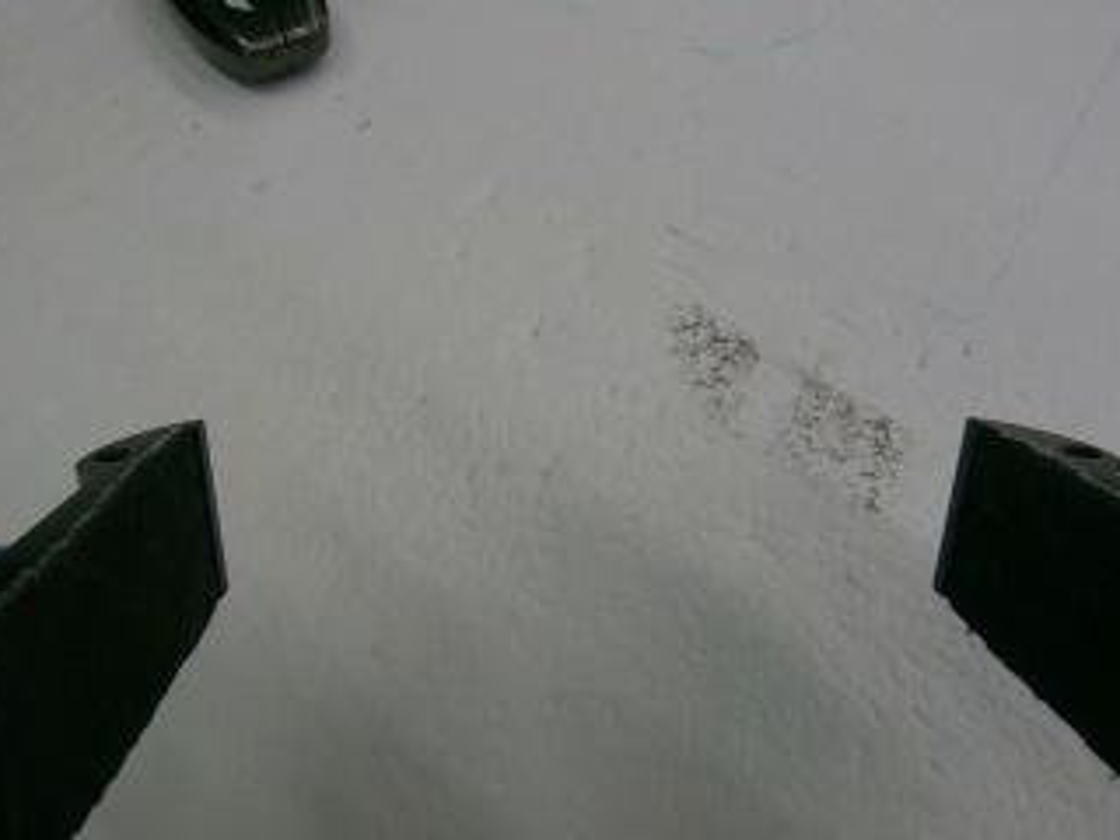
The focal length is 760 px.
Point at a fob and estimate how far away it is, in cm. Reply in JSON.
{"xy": [257, 36], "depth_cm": 19.3}
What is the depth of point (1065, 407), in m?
0.145
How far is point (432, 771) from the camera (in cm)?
11.4
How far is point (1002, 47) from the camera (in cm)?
20.6
